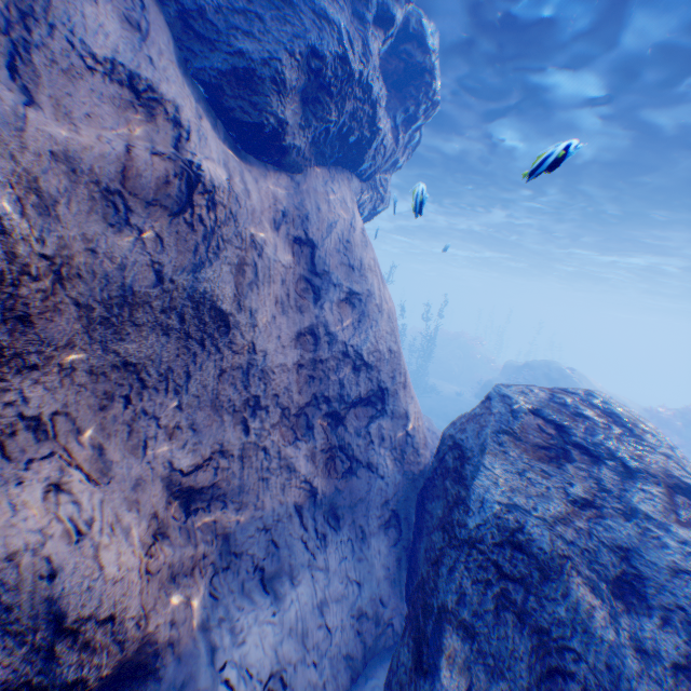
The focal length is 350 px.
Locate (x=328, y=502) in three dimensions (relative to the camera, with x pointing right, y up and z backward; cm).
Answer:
(-27, -249, -548)

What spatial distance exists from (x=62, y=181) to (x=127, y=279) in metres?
0.90

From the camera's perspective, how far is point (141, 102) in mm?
3607

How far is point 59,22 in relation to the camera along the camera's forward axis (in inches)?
121

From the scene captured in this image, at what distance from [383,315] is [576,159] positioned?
11.5 m

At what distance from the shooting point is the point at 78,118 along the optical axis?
10.3ft

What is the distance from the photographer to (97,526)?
2.79 meters

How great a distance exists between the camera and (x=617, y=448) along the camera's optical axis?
4.90m

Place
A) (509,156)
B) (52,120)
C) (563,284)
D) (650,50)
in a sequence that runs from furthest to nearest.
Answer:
(563,284) → (509,156) → (650,50) → (52,120)

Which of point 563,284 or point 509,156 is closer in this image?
point 509,156

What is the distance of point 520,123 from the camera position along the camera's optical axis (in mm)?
11086

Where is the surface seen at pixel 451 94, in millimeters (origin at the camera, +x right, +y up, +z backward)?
(3194, 7538, -10375)

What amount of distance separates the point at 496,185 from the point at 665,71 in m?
8.85

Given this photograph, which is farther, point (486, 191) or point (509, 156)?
point (486, 191)

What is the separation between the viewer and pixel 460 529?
3879 mm

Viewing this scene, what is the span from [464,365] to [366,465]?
2990 centimetres

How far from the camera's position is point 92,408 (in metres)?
3.22

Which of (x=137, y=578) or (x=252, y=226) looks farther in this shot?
(x=252, y=226)

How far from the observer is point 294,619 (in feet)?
14.1

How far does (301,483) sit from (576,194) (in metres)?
17.7

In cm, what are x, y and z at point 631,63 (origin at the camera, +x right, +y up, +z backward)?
(646, 639, -782)

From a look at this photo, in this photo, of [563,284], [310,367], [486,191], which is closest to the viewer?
[310,367]

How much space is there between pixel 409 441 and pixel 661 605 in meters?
3.65
